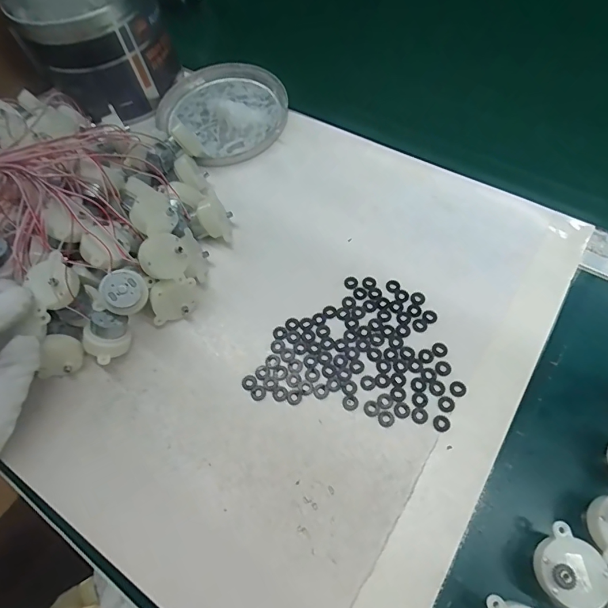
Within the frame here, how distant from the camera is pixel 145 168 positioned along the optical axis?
13.00 inches

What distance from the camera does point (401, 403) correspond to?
276 millimetres

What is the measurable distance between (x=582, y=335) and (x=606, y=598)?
6.16 inches

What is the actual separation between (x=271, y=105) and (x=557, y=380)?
0.359m

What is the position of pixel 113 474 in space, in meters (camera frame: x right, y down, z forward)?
(-0.126, 0.113, 0.271)

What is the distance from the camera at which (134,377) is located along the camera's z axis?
0.994 ft

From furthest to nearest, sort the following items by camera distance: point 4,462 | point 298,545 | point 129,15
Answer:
point 129,15
point 4,462
point 298,545

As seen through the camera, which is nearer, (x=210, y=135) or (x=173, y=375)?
(x=173, y=375)

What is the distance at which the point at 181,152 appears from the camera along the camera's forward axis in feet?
1.202

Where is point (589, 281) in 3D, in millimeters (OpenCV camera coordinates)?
(213, -17, 305)

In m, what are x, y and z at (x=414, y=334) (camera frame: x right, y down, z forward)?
(0.080, 0.022, 0.298)

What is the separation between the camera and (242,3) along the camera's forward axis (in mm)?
595

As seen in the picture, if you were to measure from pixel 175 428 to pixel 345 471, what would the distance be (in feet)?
0.389

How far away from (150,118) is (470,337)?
37.6cm

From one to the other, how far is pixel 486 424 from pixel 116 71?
1.456 ft

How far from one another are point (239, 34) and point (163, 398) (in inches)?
22.68

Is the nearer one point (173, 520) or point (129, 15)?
point (173, 520)

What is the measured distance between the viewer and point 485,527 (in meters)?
0.243

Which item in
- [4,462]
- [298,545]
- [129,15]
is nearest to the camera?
[298,545]

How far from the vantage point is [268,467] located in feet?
0.874

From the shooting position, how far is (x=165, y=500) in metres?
0.261

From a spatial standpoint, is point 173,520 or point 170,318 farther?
point 170,318

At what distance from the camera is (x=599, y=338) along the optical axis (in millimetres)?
286
